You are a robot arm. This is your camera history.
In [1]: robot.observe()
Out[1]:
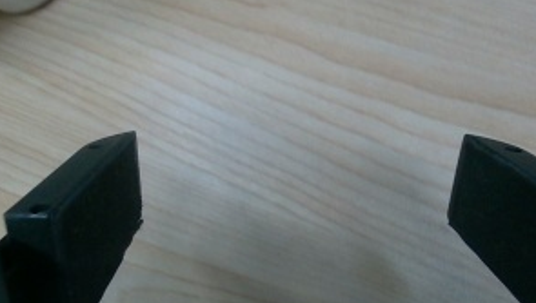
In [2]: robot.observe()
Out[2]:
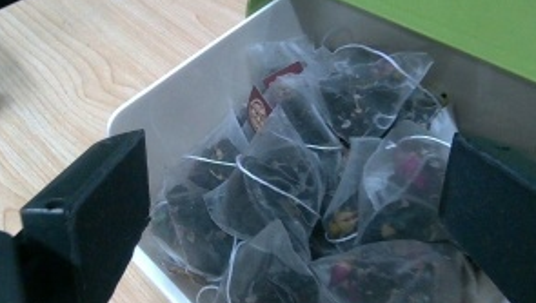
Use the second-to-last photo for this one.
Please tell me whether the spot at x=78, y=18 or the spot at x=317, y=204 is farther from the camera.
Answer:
Of the spot at x=78, y=18 and the spot at x=317, y=204, the one farther from the camera is the spot at x=78, y=18.
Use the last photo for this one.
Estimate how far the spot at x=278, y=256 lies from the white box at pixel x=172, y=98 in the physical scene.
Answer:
The straight-line distance between the white box at pixel x=172, y=98 and the spot at x=278, y=256 is 78 mm.
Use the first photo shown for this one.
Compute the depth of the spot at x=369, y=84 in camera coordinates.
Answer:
By my estimate, the spot at x=369, y=84 is 154 mm from the camera.
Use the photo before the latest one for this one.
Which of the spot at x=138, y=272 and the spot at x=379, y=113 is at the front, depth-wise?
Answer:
In the comparison between the spot at x=138, y=272 and the spot at x=379, y=113, the closer to the camera is the spot at x=138, y=272.
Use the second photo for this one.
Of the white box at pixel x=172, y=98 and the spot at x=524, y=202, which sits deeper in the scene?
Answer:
Given the white box at pixel x=172, y=98 and the spot at x=524, y=202, the farther one from the lens is the white box at pixel x=172, y=98.
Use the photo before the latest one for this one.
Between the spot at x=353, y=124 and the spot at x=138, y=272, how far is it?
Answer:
Measured point to point, the spot at x=138, y=272 and the spot at x=353, y=124 are 89 mm apart.
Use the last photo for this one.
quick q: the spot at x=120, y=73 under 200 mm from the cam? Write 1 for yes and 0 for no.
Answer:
0
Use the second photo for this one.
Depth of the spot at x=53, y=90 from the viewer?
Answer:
By my estimate, the spot at x=53, y=90 is 322 mm from the camera.
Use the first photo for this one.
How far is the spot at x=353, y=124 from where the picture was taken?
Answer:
The z-distance from the camera to the spot at x=353, y=124 is 146 mm.
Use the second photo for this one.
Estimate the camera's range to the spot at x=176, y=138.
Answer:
The spot at x=176, y=138 lies at roughly 173 mm from the camera.
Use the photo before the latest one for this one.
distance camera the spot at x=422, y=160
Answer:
The depth of the spot at x=422, y=160 is 139 mm.
